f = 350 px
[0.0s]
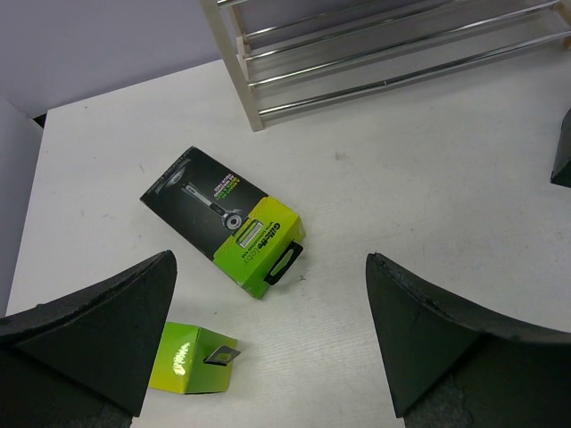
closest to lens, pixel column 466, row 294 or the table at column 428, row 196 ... pixel column 466, row 294
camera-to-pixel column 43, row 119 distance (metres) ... 0.646
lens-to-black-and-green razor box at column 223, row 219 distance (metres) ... 0.393
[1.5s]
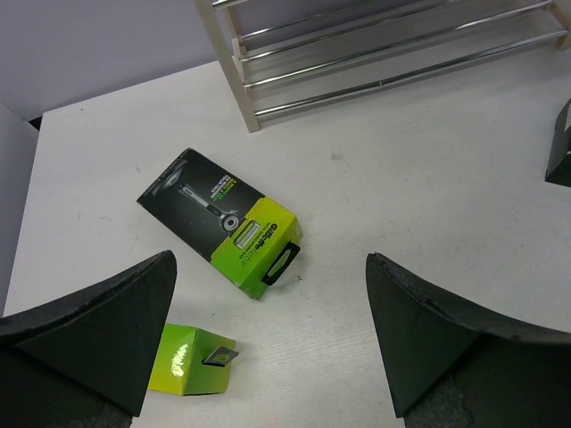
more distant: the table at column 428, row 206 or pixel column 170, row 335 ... table at column 428, row 206
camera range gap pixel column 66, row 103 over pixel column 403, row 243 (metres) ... 0.227
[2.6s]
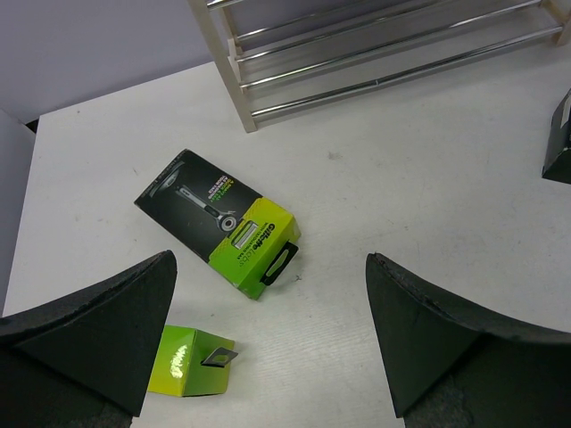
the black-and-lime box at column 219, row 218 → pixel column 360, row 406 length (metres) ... 0.240
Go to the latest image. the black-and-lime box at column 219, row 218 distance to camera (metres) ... 0.395
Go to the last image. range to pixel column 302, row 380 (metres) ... 0.355
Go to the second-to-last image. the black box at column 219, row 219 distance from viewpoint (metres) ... 0.394
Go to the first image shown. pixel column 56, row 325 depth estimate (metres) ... 0.072
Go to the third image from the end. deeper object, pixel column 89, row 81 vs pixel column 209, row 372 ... pixel column 89, row 81
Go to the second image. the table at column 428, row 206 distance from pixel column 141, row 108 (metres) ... 0.472
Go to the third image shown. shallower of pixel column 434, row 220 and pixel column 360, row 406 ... pixel column 360, row 406
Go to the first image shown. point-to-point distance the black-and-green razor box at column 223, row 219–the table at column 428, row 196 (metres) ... 0.241
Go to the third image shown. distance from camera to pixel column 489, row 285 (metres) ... 0.358
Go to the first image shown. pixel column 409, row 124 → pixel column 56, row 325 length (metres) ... 0.468
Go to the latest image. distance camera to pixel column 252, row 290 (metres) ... 0.376
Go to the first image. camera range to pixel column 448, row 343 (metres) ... 0.077
